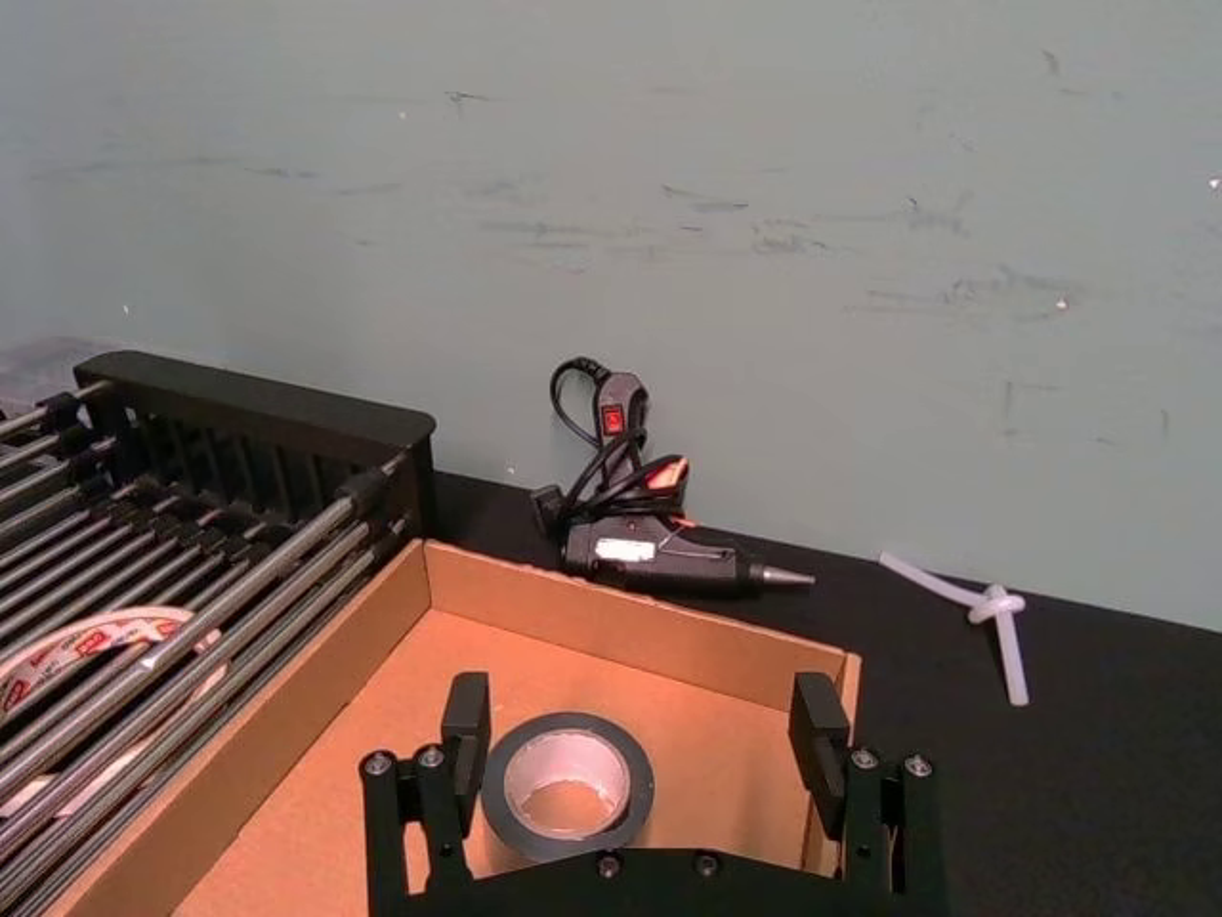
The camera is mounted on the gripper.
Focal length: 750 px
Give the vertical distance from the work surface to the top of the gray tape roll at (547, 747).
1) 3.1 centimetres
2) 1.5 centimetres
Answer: 1) 3.1 centimetres
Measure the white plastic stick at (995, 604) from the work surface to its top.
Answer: 2.2 centimetres.
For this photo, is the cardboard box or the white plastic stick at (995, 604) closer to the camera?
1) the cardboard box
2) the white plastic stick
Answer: 1) the cardboard box
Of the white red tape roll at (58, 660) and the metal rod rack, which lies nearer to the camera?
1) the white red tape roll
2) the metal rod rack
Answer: 1) the white red tape roll
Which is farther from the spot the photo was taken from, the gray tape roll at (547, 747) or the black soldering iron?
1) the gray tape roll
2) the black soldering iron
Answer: 2) the black soldering iron
